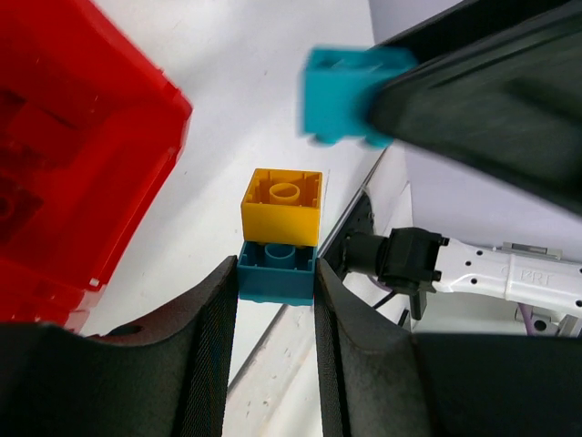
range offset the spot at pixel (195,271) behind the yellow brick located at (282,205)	18 centimetres
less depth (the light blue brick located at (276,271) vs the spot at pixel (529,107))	the spot at pixel (529,107)
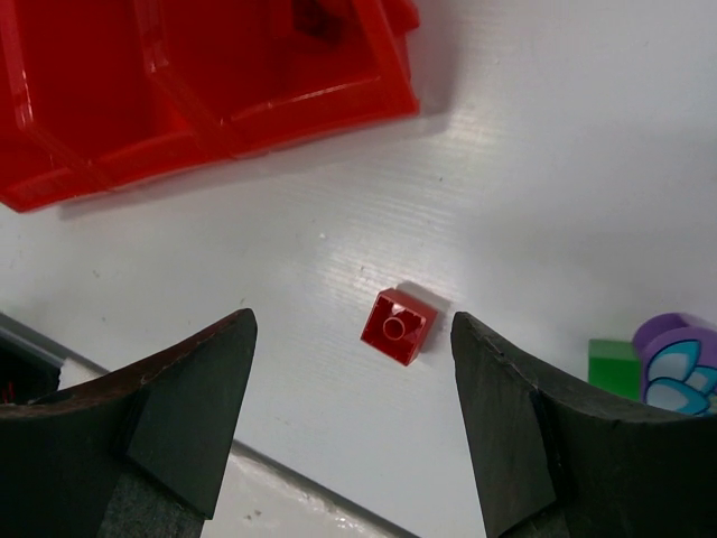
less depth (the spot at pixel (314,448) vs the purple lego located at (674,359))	the purple lego located at (674,359)
